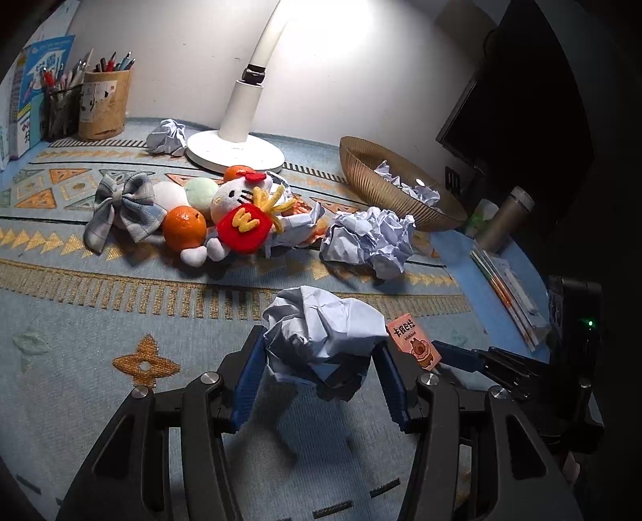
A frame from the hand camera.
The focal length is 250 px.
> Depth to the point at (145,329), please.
129 millimetres
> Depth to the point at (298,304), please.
110 millimetres
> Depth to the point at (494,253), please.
525 millimetres
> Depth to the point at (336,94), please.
389 millimetres
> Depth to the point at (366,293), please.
242 millimetres
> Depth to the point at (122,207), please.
146 millimetres
